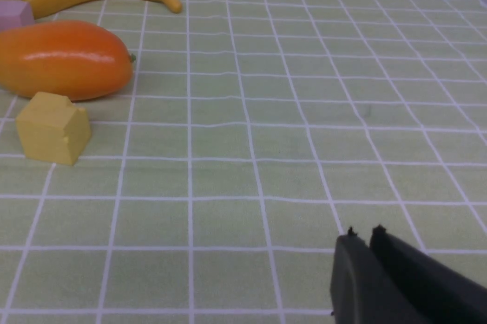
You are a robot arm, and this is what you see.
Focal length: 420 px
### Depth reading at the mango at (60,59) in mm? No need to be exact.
~327 mm

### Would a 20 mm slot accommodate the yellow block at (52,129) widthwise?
No

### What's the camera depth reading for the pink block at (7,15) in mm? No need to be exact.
~388 mm

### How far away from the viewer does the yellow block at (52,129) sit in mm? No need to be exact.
~284 mm

